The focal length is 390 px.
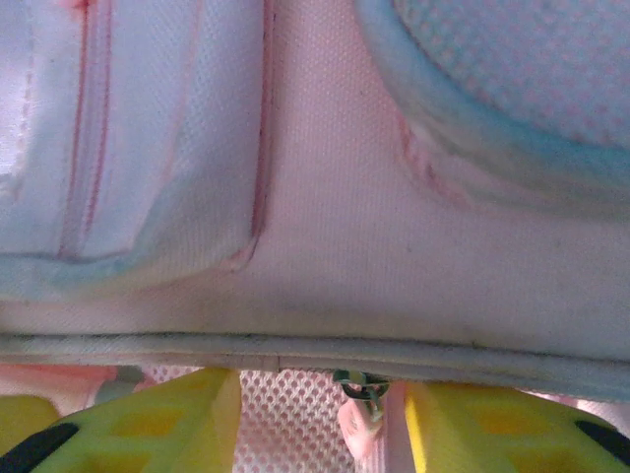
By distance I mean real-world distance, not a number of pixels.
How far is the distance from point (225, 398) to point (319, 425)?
0.137 ft

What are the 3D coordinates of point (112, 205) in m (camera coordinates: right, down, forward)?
(-0.040, -0.007, 0.076)

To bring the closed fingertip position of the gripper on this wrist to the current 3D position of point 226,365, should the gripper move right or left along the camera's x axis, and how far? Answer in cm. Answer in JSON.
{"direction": "left", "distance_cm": 2.1}

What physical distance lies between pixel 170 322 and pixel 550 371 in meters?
0.076

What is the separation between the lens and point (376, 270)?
73 millimetres

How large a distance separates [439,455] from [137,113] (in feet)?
0.281

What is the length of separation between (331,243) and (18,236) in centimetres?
6.4

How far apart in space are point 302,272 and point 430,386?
0.113 ft

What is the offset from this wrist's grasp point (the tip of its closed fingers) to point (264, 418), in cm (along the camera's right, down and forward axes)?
(-1.7, 1.8, 2.0)

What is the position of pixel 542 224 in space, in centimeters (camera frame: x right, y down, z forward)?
(4.0, -0.3, 6.8)

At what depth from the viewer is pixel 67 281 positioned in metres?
0.076

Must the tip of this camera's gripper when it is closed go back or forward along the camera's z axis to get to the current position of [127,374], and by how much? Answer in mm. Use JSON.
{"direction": "forward", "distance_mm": 22}

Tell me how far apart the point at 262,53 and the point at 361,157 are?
0.087 ft

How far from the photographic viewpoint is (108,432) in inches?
2.46

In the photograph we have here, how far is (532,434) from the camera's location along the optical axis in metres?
0.060

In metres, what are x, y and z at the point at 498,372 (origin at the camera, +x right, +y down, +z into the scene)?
(0.034, 0.025, 0.072)

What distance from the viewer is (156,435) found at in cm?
6.6

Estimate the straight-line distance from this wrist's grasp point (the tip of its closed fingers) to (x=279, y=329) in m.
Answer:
0.022

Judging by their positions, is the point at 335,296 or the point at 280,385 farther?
the point at 280,385

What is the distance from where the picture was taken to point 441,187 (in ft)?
0.225

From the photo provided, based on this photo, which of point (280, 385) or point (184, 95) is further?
point (280, 385)

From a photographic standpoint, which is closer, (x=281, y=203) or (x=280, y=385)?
(x=281, y=203)

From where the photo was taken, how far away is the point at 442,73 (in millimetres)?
56

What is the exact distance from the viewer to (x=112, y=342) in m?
0.085

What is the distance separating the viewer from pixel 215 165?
7.2cm
